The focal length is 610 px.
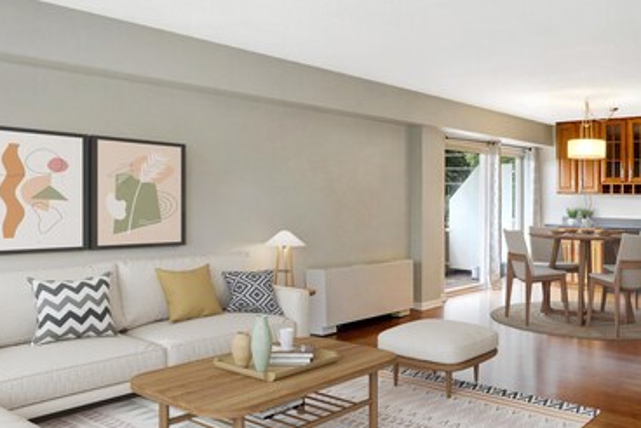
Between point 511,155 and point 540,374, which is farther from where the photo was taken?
point 511,155

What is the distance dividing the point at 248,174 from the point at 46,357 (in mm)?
2309

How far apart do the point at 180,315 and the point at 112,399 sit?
0.67 meters

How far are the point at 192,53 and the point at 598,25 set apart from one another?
9.39 feet

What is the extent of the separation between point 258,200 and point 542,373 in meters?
2.79

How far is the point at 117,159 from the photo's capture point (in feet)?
15.2

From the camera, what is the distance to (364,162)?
657 centimetres

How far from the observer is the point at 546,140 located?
8.79m

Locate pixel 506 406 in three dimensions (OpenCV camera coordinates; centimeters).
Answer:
(115, 119, 372)

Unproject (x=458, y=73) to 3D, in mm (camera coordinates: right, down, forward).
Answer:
(1266, -1282, 5450)

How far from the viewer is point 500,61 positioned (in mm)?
4911

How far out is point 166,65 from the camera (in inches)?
177

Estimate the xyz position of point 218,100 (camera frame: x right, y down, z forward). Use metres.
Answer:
(-0.83, -0.96, 5.26)

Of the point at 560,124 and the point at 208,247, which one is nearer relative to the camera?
the point at 208,247

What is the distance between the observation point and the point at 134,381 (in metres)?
3.16

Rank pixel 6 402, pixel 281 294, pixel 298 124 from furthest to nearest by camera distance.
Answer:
pixel 298 124
pixel 281 294
pixel 6 402

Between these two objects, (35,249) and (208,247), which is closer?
(35,249)

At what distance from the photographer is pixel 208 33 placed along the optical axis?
4.49 metres

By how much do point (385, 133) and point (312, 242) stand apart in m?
1.61

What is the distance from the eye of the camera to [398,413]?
3.70 m

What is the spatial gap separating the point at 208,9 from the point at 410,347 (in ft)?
8.14

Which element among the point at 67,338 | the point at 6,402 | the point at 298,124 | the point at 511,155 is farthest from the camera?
the point at 511,155

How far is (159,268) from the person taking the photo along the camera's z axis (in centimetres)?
464
